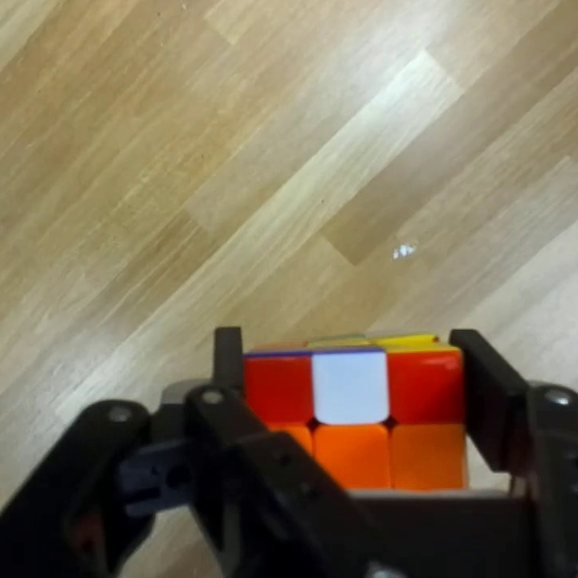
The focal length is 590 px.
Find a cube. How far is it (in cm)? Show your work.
Position in the image: (350, 370)
Edge pixels: (349, 348), (351, 424)
Size in pixels = √((351 − 349)² + (424 − 348)²) = 76 px
True size ≈ 1.8 cm
Distance from the camera = focal length × true size ÷ size in pixels = 590 × 1.8 ÷ 76 = 14.0 cm
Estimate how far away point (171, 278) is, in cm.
28.7
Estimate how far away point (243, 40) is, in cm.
26.4
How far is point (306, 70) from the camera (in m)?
0.265
